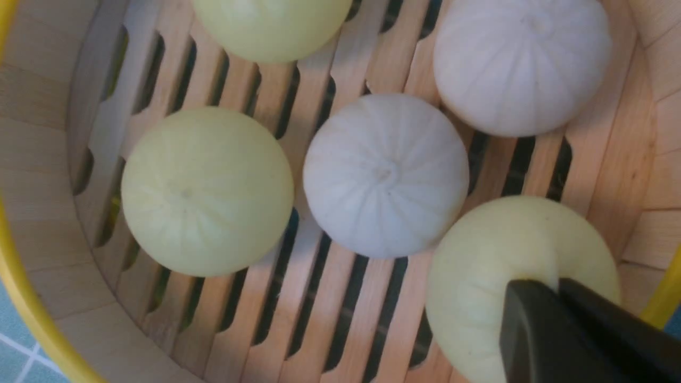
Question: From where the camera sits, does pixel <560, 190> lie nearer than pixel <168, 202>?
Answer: No

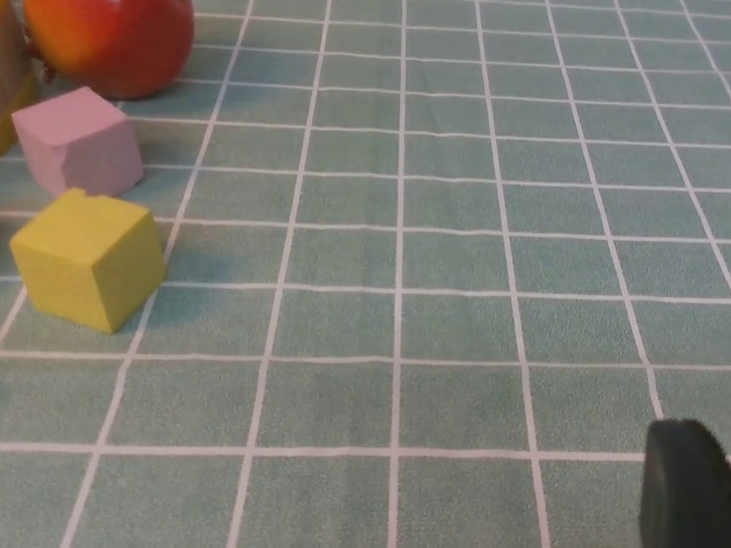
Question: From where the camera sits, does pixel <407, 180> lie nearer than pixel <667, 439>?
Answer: No

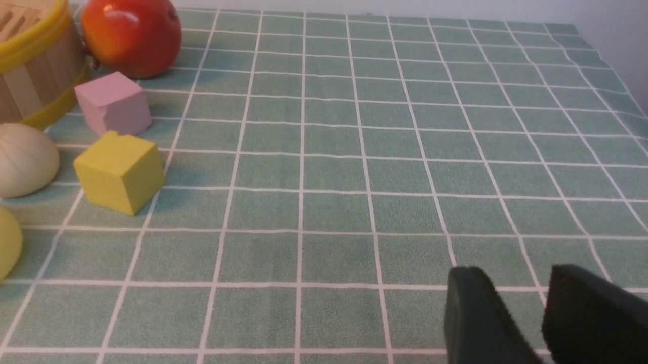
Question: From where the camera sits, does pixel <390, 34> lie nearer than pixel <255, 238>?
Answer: No

